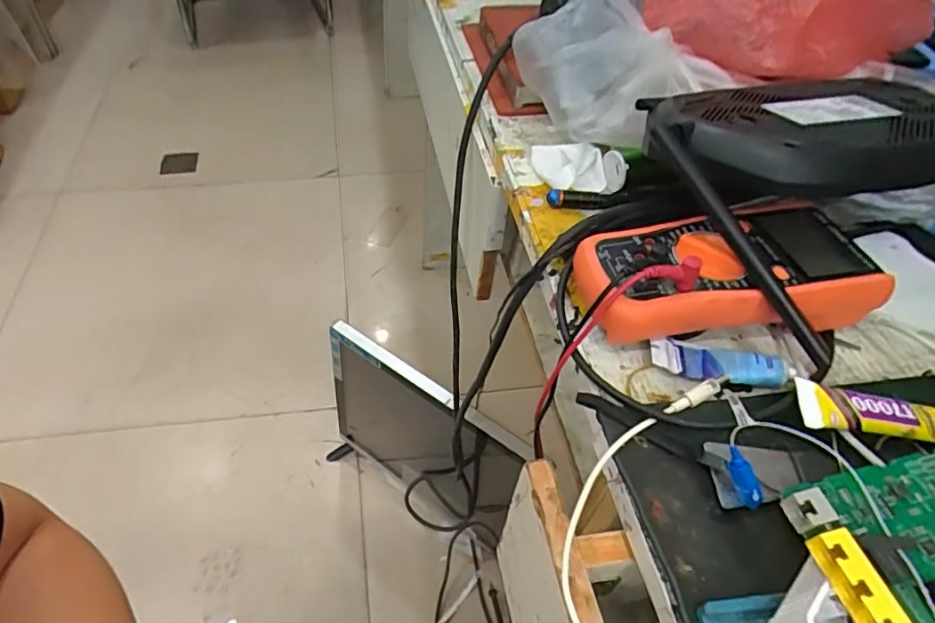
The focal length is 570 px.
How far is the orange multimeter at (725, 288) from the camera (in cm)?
37.4
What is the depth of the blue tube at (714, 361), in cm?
35.6
